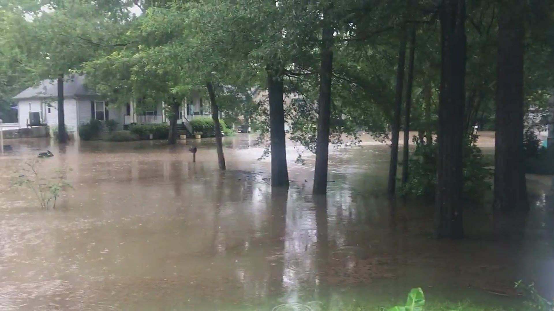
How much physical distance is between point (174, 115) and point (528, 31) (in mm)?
28153

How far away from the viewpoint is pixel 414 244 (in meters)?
9.18

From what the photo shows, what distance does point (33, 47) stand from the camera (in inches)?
723

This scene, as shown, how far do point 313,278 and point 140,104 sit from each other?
29.4m

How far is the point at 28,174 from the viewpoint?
762 inches

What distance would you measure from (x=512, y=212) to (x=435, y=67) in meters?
4.44

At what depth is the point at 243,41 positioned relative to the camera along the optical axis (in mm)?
10906

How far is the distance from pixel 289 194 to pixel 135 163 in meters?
11.3

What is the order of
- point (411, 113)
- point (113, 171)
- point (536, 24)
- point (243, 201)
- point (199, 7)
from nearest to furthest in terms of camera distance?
point (536, 24) → point (199, 7) → point (243, 201) → point (411, 113) → point (113, 171)

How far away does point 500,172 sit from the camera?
1191cm

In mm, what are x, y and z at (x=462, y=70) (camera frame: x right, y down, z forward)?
(2990, -1366, 8875)

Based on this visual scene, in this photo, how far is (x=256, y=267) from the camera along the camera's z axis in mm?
7859

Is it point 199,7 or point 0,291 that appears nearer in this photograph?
point 0,291

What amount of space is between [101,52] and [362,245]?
13032 millimetres

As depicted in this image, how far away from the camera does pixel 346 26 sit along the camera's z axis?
32.2 feet

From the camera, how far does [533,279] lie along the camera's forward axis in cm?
697

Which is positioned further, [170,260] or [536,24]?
[536,24]

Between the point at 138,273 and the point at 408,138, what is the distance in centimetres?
881

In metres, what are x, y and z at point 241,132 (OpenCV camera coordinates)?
(-3.35, -2.19, 51.44)

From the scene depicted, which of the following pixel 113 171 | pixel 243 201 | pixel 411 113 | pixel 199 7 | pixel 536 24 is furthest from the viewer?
pixel 113 171

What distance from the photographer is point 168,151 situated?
3123 centimetres

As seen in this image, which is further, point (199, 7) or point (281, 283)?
point (199, 7)

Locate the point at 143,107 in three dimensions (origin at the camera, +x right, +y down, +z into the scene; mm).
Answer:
(-8445, -3028, 35000)
